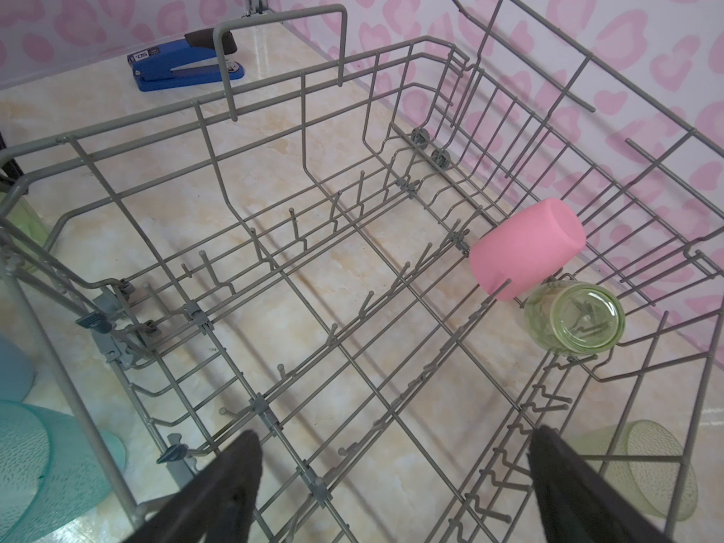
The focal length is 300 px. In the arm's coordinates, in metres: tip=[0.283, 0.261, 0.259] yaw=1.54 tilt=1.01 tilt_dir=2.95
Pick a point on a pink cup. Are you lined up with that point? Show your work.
Pink cup: at (526, 250)
Where the gripper would land if lowered vertically: (329, 456)
Gap right in the picture ≈ 0.175 m
Gap up in the picture ≈ 0.173 m
Picture right, in the arm's axes = (cos(yaw), sin(yaw)) = (cos(1.54), sin(1.54)) = (0.031, 1.000)
Picture up, in the arm's axes = (-sin(yaw), cos(yaw)) = (-1.000, 0.031)
Move = gap right · picture right + gap up · picture up = 0.175 · (0.031, 1.000) + 0.173 · (-1.000, 0.031) = (-0.168, 0.180) m
Target = tip + move = (0.283, 0.261) + (-0.168, 0.180) = (0.115, 0.441) m
Distance to move = √((-0.168)² + 0.180²) = 0.246 m
Lined up (within 0.02 m)? 0.246 ≥ 0.02, so no
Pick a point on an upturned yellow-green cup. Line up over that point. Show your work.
Upturned yellow-green cup: at (573, 322)
Where the gripper would land if lowered vertically: (329, 456)
Gap right in the picture ≈ 0.219 m
Gap up in the picture ≈ 0.106 m
Picture right, in the arm's axes = (cos(yaw), sin(yaw)) = (cos(1.54), sin(1.54)) = (0.031, 1.000)
Picture up, in the arm's axes = (-sin(yaw), cos(yaw)) = (-1.000, 0.031)
Move = gap right · picture right + gap up · picture up = 0.219 · (0.031, 1.000) + 0.106 · (-1.000, 0.031) = (-0.099, 0.222) m
Target = tip + move = (0.283, 0.261) + (-0.099, 0.222) = (0.184, 0.483) m
Distance to move = √((-0.099)² + 0.222²) = 0.243 m
Lined up before moving (within 0.02 m)? 0.243 ≥ 0.02, so no
